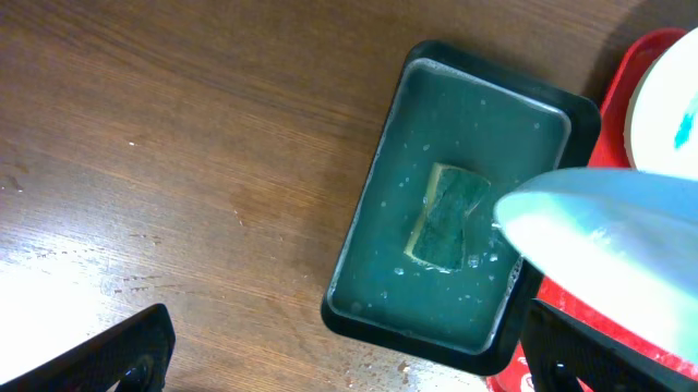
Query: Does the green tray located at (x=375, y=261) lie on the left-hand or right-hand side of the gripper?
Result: right
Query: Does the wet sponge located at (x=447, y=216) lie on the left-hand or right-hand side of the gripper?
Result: right
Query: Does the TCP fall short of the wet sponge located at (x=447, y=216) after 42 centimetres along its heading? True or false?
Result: false
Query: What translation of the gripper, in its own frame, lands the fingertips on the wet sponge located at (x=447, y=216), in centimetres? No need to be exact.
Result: right by 9 centimetres / down by 9 centimetres / forward by 22 centimetres
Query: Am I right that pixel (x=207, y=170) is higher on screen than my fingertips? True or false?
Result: true
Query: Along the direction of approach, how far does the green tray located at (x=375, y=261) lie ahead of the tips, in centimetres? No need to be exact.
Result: approx. 21 centimetres
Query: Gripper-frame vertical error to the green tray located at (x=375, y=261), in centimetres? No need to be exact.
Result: down by 14 centimetres
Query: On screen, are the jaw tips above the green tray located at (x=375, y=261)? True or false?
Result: false
